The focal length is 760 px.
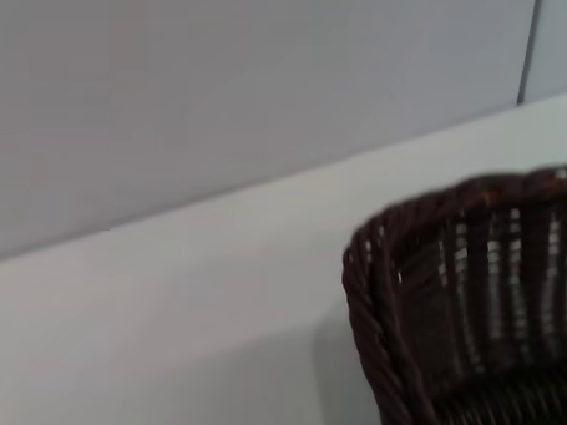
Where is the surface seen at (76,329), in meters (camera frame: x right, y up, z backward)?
(-0.139, -0.079, -0.508)

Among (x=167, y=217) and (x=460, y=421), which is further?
(x=167, y=217)

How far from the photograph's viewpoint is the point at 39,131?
503 millimetres

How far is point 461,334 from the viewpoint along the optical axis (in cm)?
46.7

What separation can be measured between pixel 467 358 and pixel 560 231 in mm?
94

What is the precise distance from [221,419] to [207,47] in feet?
0.784

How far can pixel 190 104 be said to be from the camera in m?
0.531

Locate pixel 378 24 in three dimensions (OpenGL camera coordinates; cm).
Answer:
(6.7, 13.3, -54.2)

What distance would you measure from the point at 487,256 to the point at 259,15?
0.213 metres

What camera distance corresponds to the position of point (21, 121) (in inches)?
19.40

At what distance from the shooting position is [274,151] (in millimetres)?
590

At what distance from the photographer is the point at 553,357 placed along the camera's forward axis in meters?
0.456

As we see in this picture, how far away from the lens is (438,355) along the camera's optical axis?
1.481ft

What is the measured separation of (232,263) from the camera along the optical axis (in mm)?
542

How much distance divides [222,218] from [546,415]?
0.267 m

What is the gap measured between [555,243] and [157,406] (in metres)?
0.260

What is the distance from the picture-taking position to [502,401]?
1.420ft

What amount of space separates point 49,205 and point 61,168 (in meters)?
0.034

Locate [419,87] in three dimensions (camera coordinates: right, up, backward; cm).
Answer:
(10.6, 9.8, -59.8)

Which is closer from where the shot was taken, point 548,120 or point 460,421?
point 460,421
